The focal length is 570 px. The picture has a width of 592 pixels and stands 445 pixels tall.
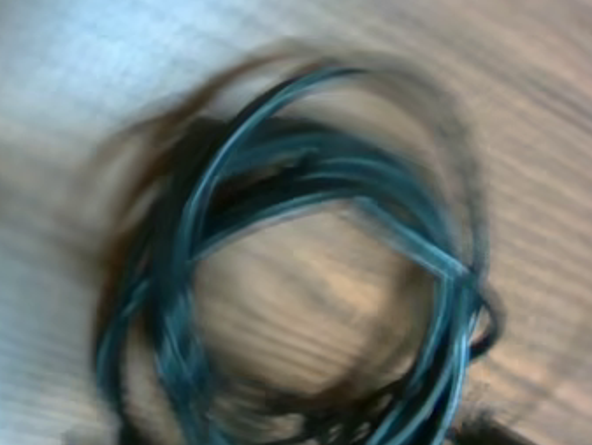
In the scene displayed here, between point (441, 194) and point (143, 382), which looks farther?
point (441, 194)

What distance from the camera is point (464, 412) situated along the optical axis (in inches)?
9.15

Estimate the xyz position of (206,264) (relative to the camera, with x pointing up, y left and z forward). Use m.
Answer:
(-0.011, 0.024, 0.150)

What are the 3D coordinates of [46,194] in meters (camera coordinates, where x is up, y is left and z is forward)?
(0.006, 0.056, 0.123)

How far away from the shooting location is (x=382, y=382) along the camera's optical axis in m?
0.202

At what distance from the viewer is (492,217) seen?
0.653 ft

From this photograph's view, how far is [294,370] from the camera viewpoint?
180mm

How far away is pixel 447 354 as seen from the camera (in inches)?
7.47

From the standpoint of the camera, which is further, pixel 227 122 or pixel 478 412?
pixel 478 412

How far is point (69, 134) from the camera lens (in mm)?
121

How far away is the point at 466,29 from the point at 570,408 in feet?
0.616

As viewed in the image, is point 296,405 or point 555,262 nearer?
point 296,405

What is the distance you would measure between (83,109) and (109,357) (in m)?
0.063

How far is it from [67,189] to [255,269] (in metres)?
0.057

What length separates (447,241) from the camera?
0.180 m

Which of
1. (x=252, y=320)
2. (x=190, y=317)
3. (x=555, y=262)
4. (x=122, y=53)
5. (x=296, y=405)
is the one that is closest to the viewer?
(x=122, y=53)

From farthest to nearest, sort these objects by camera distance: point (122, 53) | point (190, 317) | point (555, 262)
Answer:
point (555, 262) → point (190, 317) → point (122, 53)

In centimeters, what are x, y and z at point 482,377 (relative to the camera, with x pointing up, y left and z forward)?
(-6.0, -7.0, 23.0)

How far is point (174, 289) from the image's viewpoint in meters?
0.136

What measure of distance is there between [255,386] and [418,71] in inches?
4.03

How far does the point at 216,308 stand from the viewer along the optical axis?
0.515 feet

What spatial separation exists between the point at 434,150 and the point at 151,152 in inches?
3.38

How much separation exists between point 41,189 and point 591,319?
22.5 centimetres
